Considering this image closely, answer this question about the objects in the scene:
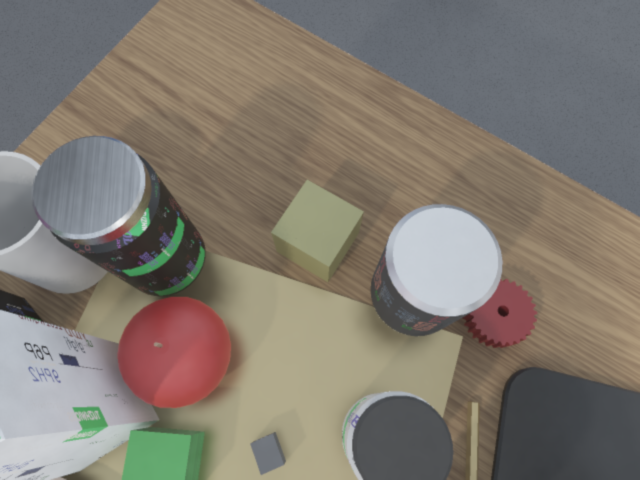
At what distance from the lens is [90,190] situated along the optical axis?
0.28m

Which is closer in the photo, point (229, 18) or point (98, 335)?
point (98, 335)

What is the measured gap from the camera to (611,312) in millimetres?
414

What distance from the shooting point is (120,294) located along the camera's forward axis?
41.7 cm

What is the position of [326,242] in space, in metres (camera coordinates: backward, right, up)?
(-0.378, 0.005, -0.002)

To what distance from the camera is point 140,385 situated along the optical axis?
334mm

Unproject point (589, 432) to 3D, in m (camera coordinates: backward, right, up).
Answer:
(-0.376, 0.204, -0.146)

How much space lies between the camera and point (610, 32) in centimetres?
140.2

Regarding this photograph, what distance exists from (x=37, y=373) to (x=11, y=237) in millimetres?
194

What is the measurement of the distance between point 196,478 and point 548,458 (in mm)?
262

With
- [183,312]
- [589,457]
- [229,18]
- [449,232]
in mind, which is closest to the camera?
[449,232]

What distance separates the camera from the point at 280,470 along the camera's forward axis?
37.5 centimetres

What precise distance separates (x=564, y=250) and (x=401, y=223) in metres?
0.19

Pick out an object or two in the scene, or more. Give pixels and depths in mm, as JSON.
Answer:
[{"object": "block", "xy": [268, 453], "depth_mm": 358}]

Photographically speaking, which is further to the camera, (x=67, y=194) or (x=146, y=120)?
(x=146, y=120)

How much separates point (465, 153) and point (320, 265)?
0.601ft

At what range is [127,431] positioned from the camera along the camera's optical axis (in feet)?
1.14

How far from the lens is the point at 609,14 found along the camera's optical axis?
1.42m
